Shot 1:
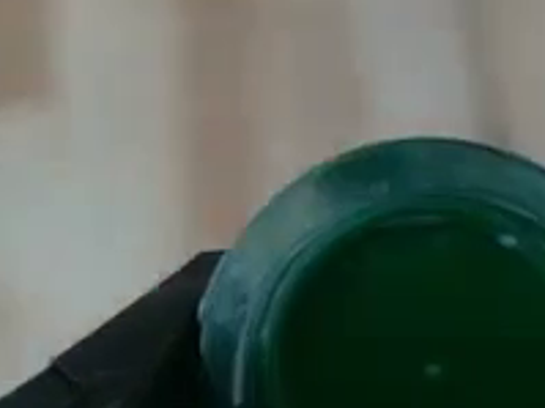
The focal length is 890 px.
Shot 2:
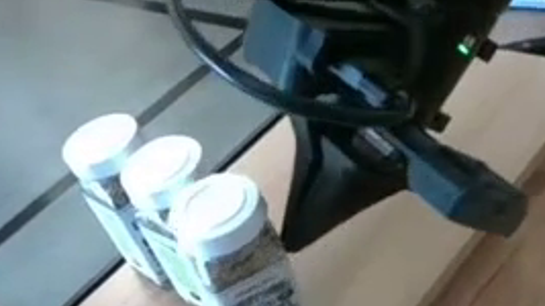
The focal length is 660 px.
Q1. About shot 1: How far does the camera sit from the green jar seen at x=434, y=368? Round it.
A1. It's roughly 8 cm from the lens.

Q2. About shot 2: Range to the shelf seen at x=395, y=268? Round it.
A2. It's 38 cm away.

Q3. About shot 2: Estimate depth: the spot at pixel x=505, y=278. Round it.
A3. Roughly 41 cm from the viewpoint.

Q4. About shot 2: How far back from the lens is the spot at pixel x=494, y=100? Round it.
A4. Somewhere near 48 cm.

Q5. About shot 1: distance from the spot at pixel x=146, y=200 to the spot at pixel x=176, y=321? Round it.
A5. It comes to 26 cm.

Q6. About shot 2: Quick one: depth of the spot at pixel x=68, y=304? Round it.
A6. Approximately 48 cm.

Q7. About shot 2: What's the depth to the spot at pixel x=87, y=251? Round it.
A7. Somewhere near 183 cm.

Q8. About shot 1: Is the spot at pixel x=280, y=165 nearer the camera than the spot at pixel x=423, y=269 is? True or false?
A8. False

